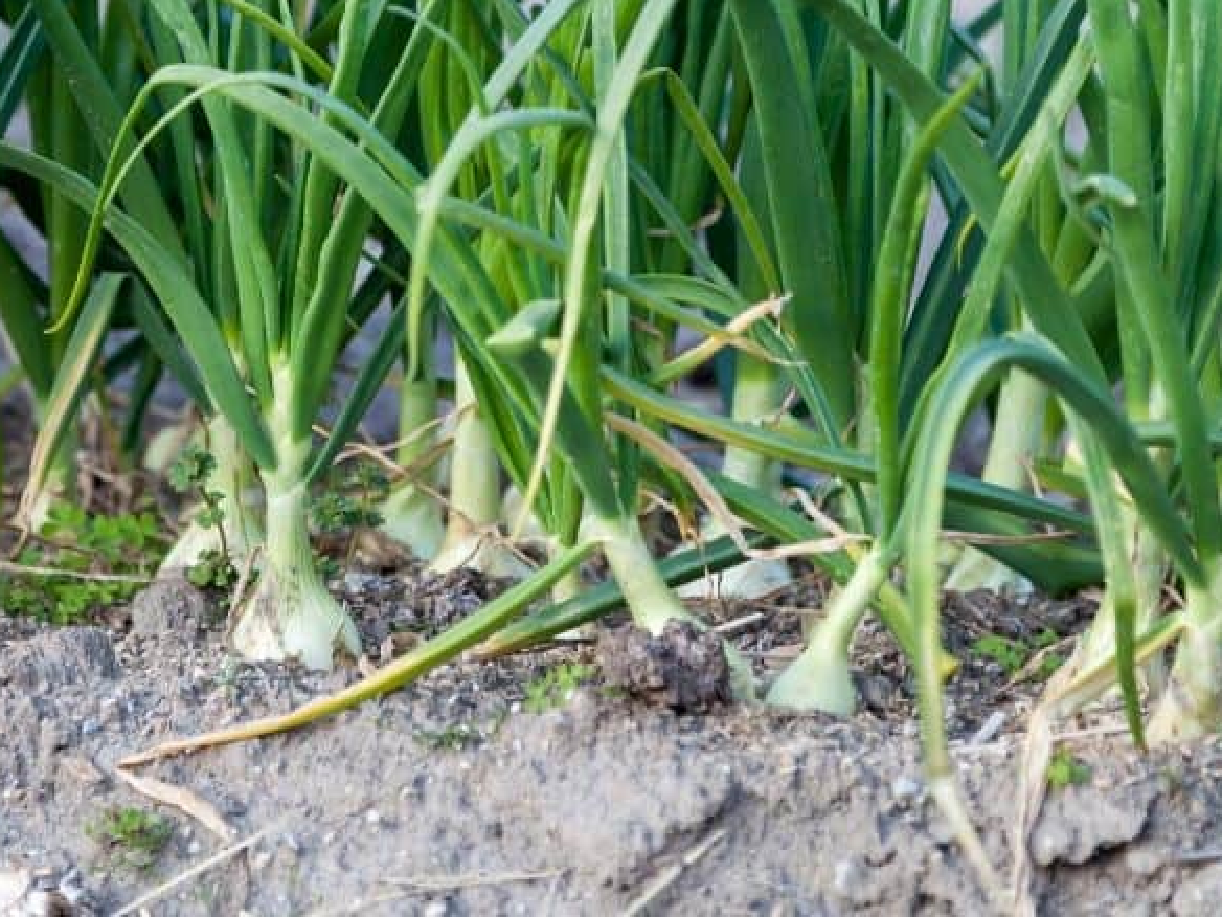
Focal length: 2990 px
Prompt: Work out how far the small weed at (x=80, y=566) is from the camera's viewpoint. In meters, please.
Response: 1.29 m.

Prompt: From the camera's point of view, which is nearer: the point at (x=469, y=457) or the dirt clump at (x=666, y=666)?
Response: The dirt clump at (x=666, y=666).

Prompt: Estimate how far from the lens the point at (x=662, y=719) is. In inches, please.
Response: 41 in.

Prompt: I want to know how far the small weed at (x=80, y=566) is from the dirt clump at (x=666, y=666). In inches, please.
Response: 14 in.

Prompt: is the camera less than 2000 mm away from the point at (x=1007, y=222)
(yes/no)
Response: Yes.

